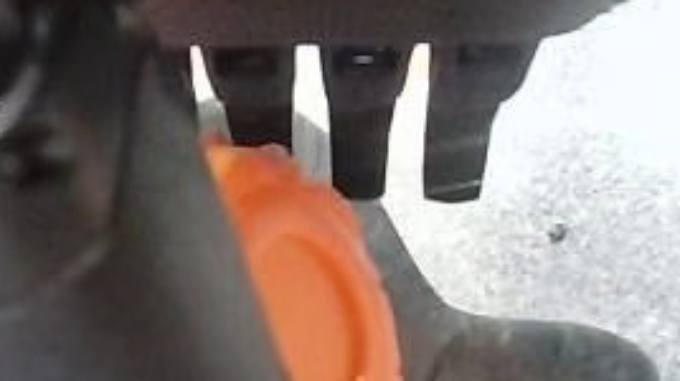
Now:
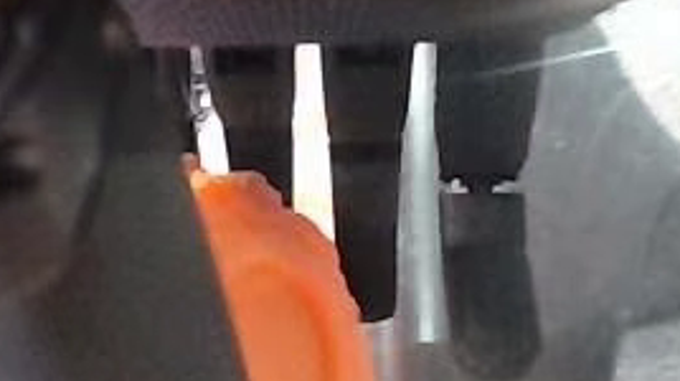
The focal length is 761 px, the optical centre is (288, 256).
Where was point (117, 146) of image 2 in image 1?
on the gripper
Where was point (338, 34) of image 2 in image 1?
on the gripper
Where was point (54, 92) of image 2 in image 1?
on the gripper
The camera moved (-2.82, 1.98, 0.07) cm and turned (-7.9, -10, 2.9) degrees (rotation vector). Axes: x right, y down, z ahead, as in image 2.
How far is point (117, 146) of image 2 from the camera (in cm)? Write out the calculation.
Match in image 1: it moves with the camera, so can't triangulate
Estimated depth: about 5.1 cm
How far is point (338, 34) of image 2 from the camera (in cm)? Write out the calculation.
Match in image 1: it moves with the camera, so can't triangulate
Estimated depth: about 6.9 cm
